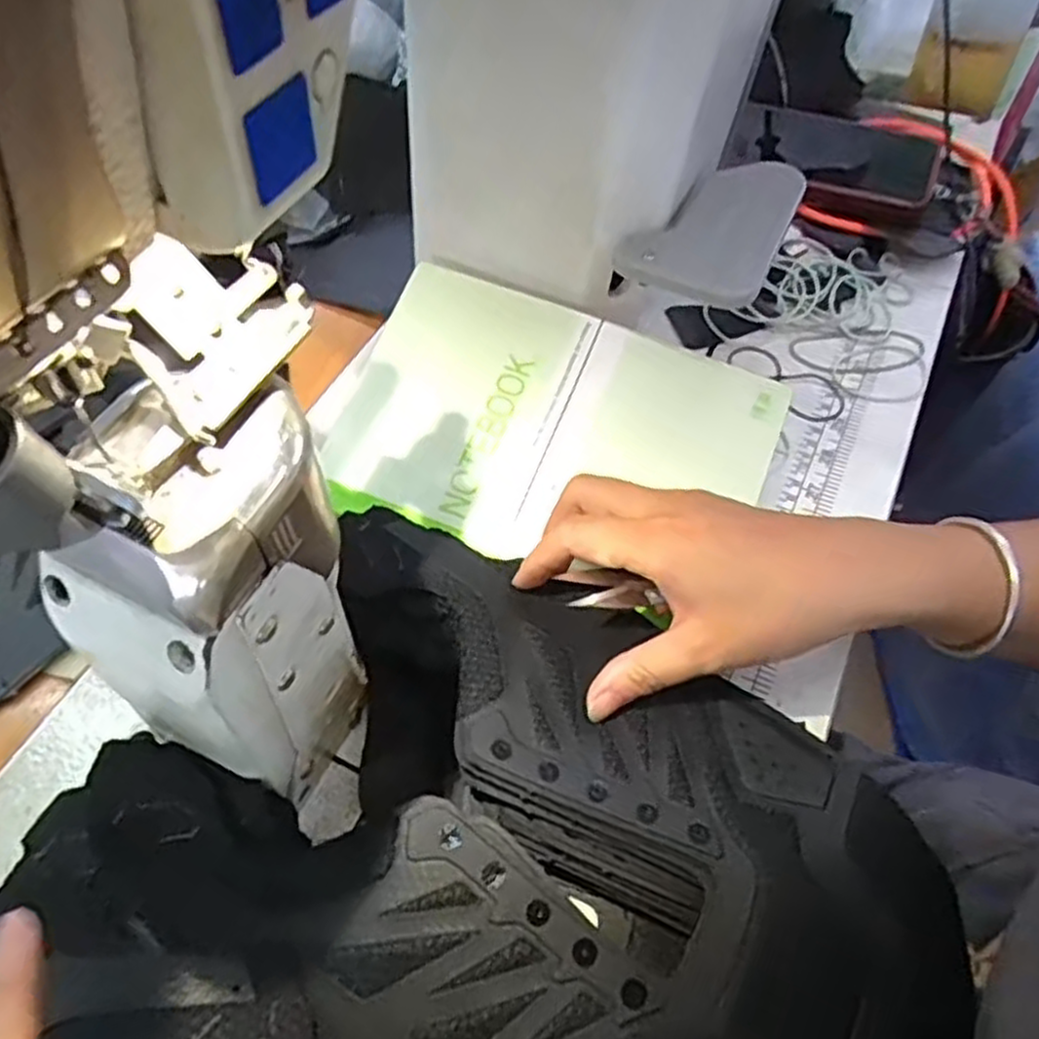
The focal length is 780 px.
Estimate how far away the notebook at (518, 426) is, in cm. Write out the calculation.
Endpoints: (357, 368), (758, 502)
Actual size ≈ 21.3 cm
Apparent size = √((758 - 357)² + (502 - 368)²) = 423 px
Depth = focal length · actual size / apparent size = 780 · 21.3 / 423 = 39.3 cm
